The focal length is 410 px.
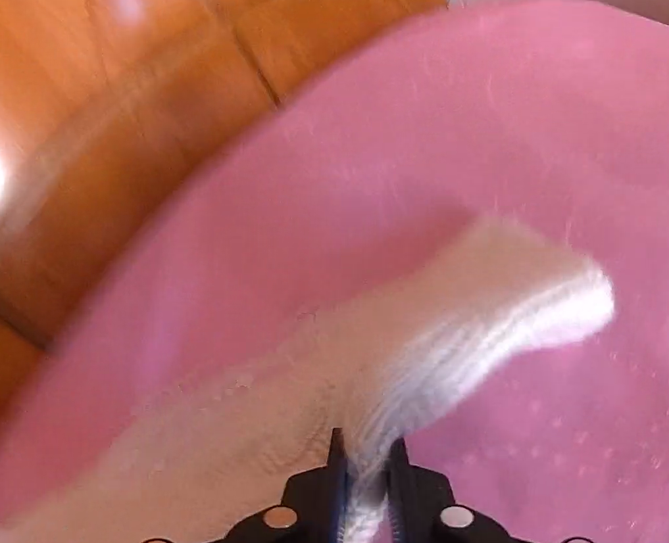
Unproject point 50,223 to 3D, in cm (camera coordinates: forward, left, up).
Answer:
(32.3, 27.2, 5.9)

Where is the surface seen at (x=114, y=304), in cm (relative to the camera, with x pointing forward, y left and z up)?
(32.5, 19.6, -2.1)

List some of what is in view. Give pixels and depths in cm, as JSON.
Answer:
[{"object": "pink cover", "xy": [658, 230], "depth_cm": 14.6}]

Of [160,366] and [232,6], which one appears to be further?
[232,6]

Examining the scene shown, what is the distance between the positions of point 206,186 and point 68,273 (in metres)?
0.166

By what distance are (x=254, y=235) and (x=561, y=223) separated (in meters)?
0.189

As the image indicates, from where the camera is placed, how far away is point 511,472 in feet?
0.379

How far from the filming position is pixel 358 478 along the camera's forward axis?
9.7 centimetres

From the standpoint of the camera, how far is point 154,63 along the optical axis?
1.086 ft

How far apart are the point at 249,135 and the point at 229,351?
0.862 ft

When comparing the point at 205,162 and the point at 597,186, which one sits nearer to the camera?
the point at 597,186

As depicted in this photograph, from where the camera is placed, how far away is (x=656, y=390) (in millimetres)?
107

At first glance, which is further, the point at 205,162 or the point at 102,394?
the point at 205,162

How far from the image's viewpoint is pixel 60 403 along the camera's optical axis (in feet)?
0.917

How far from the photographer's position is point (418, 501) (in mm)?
76

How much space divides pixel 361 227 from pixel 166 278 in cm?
16.1

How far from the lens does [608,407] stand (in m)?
0.113

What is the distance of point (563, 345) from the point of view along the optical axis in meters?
0.135
